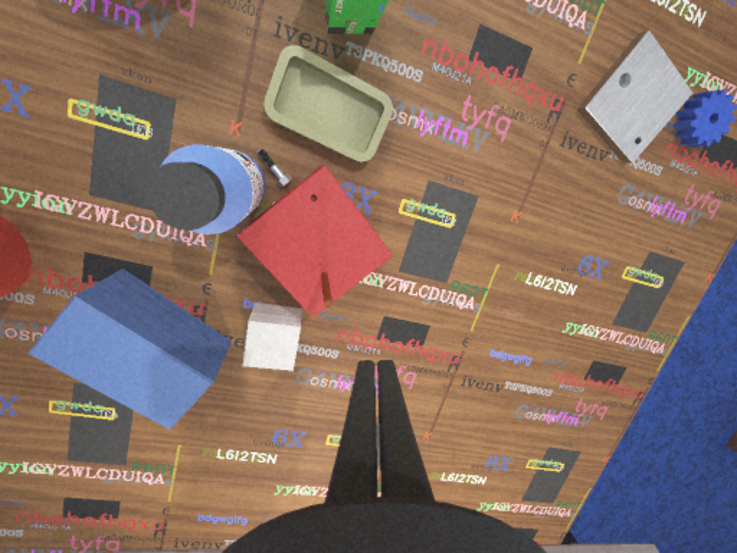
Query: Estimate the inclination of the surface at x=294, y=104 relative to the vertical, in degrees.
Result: 90
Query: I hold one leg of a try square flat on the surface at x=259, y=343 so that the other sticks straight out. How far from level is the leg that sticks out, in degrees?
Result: 90
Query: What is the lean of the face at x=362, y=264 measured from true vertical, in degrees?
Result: 90
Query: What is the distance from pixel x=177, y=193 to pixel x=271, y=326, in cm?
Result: 13
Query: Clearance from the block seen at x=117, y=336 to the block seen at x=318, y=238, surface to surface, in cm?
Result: 8
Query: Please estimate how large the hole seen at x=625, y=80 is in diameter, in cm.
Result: 1
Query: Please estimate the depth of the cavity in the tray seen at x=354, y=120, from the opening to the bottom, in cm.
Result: 1
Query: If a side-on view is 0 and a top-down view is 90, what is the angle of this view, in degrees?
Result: 70
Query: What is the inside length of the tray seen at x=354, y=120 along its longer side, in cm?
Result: 7
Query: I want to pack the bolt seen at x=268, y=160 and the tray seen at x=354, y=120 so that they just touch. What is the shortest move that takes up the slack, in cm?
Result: 2
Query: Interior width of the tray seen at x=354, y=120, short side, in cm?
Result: 4
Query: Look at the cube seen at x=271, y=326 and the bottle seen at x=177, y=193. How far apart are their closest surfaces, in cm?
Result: 7
